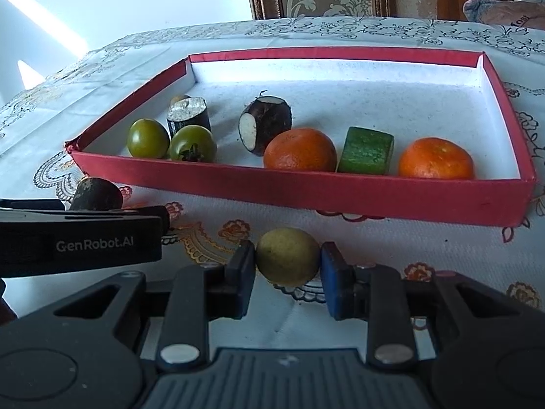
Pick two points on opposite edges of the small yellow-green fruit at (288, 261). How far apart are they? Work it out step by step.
True span ≈ 2.4 cm
Endpoints: (288, 227), (288, 287)
Span in pixels = 287 - 227 = 60 px
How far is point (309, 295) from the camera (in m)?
0.163
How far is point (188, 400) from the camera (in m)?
0.044
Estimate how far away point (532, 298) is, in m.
0.134
